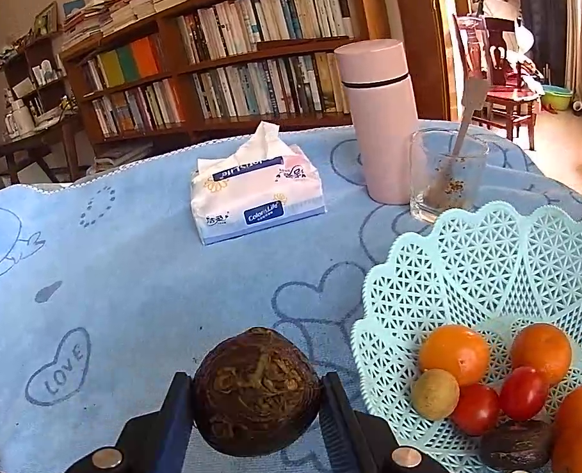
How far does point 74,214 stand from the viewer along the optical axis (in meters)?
0.49

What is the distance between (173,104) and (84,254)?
143.3cm

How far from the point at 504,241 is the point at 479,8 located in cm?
487.8

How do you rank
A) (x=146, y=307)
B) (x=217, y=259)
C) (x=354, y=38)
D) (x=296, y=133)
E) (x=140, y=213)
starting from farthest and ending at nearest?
(x=354, y=38) → (x=296, y=133) → (x=140, y=213) → (x=217, y=259) → (x=146, y=307)

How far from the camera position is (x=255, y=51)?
1322 mm

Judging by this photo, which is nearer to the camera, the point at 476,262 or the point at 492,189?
the point at 476,262

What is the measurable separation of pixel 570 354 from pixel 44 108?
2812mm

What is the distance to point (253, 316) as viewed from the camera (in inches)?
11.25

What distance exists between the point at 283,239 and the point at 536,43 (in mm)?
4443

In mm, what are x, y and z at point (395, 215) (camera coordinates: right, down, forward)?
(100, -21, 369)

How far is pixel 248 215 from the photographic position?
1.217ft

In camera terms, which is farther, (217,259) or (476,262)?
(217,259)

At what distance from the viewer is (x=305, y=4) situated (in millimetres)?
1150

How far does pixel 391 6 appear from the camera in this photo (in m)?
1.16

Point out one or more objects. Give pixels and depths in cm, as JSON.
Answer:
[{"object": "pale blue basket", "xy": [577, 275], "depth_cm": 22.4}, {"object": "dark brown wrinkled fruit", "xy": [255, 391], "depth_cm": 10.1}]

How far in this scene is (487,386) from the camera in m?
0.18

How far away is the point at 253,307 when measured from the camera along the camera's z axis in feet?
0.96

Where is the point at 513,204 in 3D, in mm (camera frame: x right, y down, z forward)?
(221, -37, 346)
